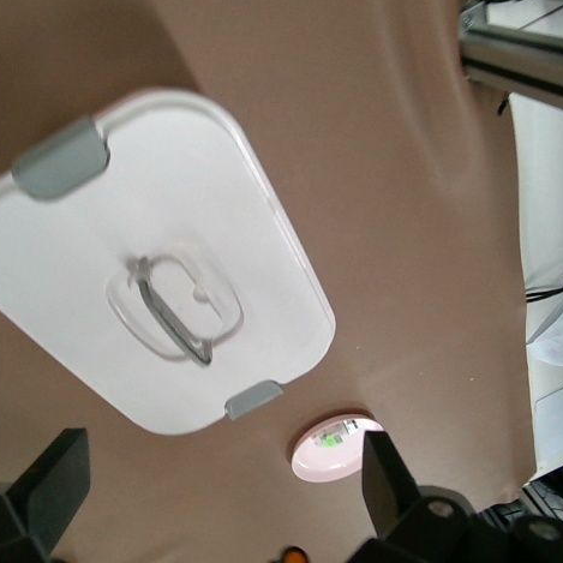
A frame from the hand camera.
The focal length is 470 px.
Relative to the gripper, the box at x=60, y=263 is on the left.
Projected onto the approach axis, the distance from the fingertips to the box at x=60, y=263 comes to 19.9 centimeters.
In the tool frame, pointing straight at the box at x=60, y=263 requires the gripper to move up.
